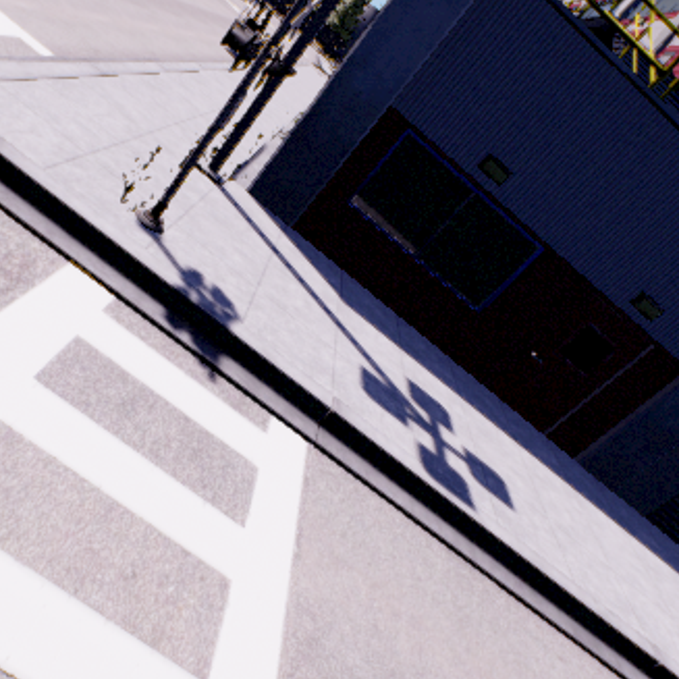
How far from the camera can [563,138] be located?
11270 mm

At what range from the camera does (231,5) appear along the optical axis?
54751 millimetres

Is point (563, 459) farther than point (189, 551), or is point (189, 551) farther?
point (563, 459)

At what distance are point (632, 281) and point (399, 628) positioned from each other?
8.72 metres

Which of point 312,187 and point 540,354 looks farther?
point 540,354

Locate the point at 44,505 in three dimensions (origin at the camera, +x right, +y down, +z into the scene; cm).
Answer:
(-173, 97, 363)

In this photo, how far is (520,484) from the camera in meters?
9.56

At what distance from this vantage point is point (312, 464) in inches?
249

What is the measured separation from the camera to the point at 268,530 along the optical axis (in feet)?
16.5

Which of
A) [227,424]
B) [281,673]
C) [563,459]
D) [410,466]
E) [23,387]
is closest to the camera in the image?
[281,673]

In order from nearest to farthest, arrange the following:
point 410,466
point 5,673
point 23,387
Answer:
point 5,673, point 23,387, point 410,466

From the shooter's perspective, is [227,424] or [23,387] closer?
[23,387]

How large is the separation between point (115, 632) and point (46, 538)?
0.65 meters

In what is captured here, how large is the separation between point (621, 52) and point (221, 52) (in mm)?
14287

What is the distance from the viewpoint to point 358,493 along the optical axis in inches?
258

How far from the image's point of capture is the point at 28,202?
610cm

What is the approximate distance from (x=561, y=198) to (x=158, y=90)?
746 cm

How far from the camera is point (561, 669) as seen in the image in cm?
677

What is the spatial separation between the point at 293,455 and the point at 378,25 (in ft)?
23.8

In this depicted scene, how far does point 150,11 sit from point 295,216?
1421 cm

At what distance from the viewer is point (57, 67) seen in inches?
360

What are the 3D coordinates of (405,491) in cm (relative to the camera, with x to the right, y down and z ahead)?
(67, 165, 720)

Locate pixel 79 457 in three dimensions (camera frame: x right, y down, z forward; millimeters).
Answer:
(-1717, 781, 4135)
